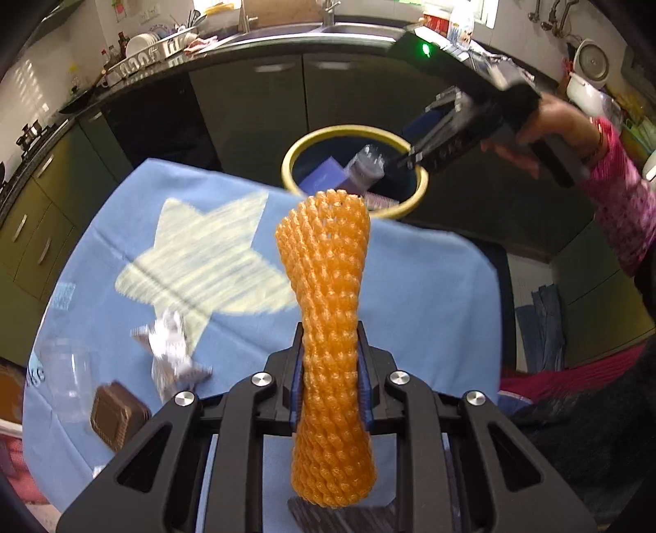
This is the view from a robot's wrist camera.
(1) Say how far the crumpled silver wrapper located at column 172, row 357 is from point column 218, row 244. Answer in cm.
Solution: 13.3
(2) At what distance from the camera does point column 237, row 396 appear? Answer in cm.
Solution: 6.5
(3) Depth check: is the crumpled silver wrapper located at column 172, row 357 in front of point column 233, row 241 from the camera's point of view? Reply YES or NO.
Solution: YES
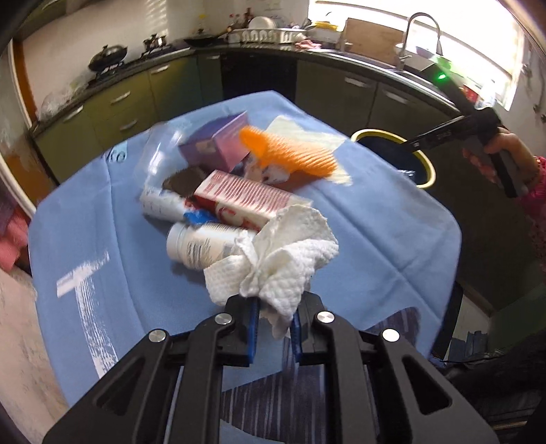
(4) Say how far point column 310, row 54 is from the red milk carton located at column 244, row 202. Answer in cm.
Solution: 92.6
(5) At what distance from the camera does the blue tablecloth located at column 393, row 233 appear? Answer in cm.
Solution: 24.0
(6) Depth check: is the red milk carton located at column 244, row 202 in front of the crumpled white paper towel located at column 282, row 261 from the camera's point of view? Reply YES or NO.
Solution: NO
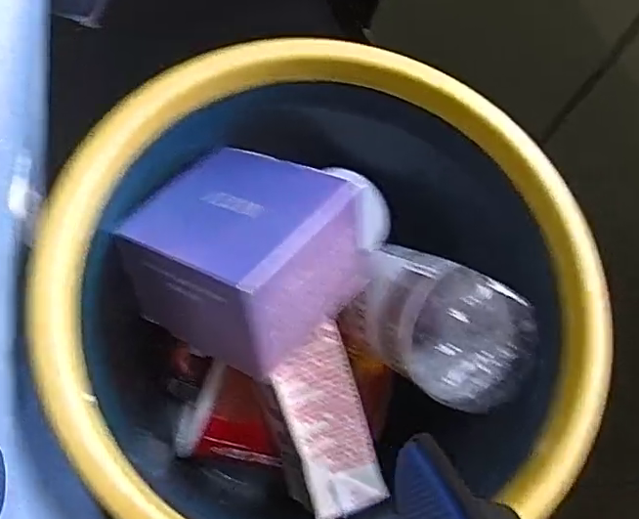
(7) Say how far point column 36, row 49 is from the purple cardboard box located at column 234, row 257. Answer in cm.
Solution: 12.2
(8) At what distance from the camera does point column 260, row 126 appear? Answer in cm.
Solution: 27.9
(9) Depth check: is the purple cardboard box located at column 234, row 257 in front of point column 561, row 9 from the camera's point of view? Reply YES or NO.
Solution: YES
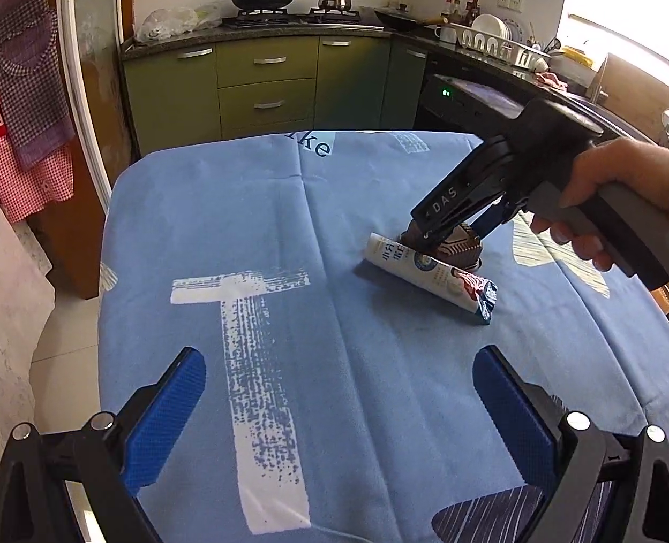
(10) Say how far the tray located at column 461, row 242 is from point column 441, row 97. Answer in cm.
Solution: 13.0
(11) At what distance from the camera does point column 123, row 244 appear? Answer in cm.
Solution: 28.3
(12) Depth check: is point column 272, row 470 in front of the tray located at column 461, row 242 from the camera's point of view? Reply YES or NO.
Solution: YES
